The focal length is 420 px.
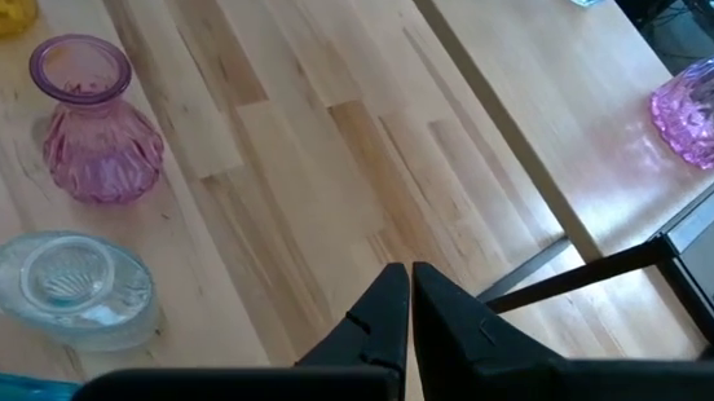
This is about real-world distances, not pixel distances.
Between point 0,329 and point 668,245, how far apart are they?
336mm

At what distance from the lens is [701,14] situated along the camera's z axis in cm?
254.7

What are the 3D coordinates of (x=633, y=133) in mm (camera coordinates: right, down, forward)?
(179, -43, 266)

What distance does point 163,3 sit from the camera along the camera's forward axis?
13.90 inches

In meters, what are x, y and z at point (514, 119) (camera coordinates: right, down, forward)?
(0.086, -0.044, 0.227)

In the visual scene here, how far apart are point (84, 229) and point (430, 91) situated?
1.053ft

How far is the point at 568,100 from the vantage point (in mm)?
253

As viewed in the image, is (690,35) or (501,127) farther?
(690,35)

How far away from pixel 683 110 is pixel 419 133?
7.97 inches

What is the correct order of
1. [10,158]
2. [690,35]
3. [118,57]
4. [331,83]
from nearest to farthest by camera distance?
[118,57]
[10,158]
[331,83]
[690,35]

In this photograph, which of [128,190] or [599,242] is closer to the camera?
[599,242]

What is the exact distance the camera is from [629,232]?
0.224 m

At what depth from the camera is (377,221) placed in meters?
0.341

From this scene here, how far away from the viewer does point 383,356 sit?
0.060 m

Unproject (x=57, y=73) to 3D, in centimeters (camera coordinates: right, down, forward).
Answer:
(-12.8, -5.5, 18.3)

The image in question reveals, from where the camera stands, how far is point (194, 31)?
353 millimetres

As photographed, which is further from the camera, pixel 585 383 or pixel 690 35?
pixel 690 35

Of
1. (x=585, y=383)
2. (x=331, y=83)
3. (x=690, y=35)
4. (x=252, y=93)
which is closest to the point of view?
(x=585, y=383)

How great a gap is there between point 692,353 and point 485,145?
30.0cm

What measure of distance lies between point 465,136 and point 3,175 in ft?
1.194

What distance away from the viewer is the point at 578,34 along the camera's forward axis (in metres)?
0.292

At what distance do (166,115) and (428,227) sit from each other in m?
0.223

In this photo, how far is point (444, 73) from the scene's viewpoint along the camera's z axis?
1.465ft
